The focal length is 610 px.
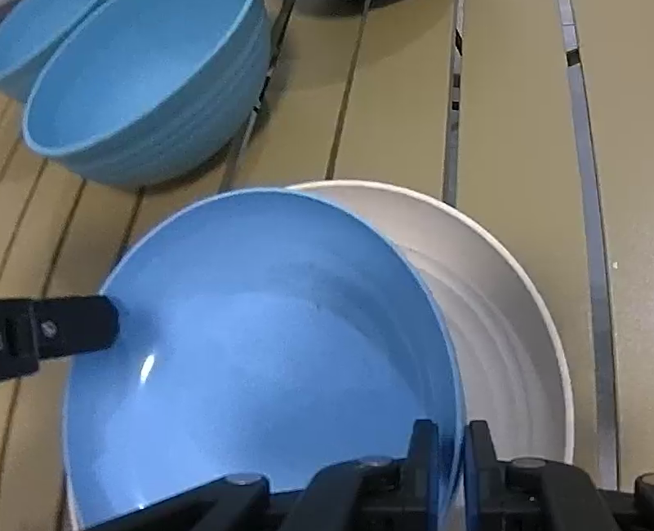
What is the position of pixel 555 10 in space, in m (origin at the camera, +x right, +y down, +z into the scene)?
(0.116, -0.139, 0.288)

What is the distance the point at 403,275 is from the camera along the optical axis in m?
0.154

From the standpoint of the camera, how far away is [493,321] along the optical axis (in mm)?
204

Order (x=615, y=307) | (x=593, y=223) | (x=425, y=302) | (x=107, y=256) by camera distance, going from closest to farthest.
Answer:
(x=425, y=302) < (x=615, y=307) < (x=593, y=223) < (x=107, y=256)

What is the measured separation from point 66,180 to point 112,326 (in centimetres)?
22.8

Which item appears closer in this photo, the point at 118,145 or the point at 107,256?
the point at 118,145

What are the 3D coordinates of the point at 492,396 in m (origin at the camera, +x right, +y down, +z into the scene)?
(0.055, 0.044, 0.195)

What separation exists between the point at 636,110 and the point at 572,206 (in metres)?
0.062

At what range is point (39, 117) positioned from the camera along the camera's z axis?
0.310m

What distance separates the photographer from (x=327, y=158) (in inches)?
11.56

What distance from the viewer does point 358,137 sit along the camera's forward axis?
0.950ft

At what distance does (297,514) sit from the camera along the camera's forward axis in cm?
7.9

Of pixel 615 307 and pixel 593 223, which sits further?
pixel 593 223

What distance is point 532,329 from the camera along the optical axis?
0.185 metres

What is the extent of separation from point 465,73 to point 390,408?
0.611 ft

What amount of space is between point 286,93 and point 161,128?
0.326 ft

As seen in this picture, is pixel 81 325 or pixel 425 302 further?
pixel 81 325

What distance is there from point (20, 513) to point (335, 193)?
225 millimetres

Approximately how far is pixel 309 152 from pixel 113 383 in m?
0.155

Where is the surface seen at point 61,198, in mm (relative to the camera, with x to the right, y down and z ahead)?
(-177, -44, 372)

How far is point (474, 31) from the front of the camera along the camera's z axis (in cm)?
30.0

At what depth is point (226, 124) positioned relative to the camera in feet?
0.933

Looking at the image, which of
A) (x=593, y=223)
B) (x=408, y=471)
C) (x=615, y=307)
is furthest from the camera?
(x=593, y=223)
